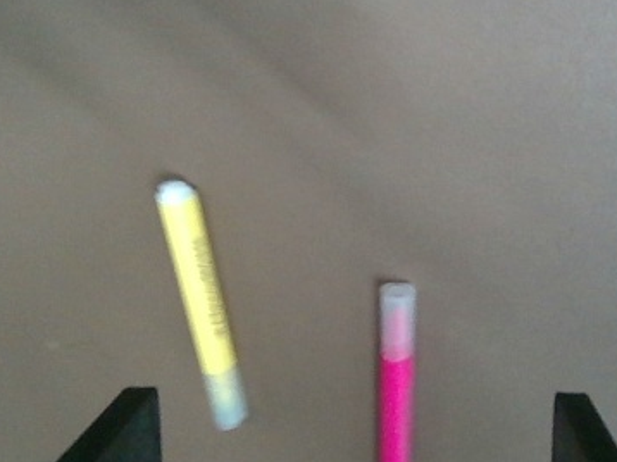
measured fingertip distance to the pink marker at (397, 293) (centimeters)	14
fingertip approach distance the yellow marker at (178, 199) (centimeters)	12
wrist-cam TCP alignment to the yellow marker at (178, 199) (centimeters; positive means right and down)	-8, -4
